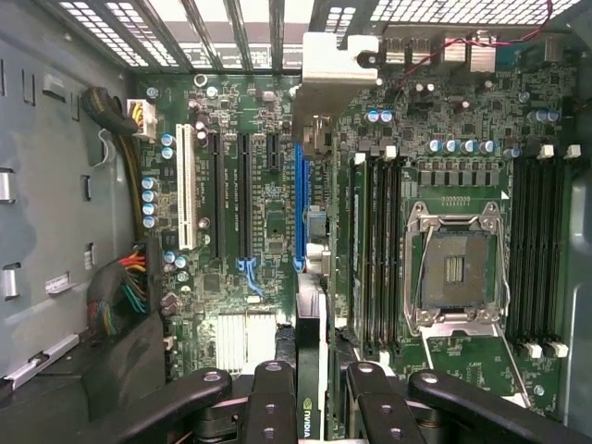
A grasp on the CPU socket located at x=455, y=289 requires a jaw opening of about 79 millimetres.
